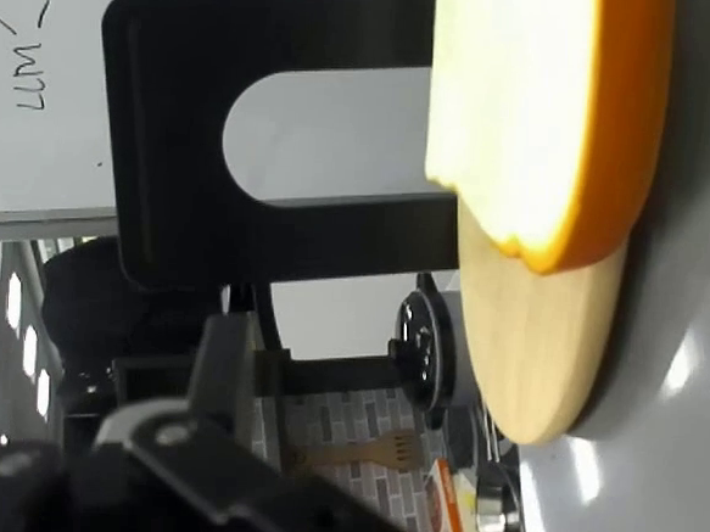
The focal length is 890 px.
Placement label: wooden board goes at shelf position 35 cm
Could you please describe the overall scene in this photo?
The view is turned sideways and shows a grey surface with a light wooden board and an orange-edged object with a bright, pale face resting on it. A black panel with a rounded cutout stands behind them, with a whiteboard bearing handwriting nearby. In the background there are a lidded pot, a wooden utensil with slots against a brick-patterned wall, and dark gripper parts are visible at the edge.
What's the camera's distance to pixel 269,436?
104.3 centimeters.
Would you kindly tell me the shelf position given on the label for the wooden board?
35 cm
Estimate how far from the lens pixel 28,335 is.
605.3 centimeters.
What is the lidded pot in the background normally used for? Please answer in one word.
Cooking
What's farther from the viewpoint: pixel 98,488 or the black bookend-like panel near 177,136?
The black bookend-like panel near 177,136.
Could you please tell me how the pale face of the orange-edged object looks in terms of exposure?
Very bright and overexposed
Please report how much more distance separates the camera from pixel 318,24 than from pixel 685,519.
8.8 centimeters.
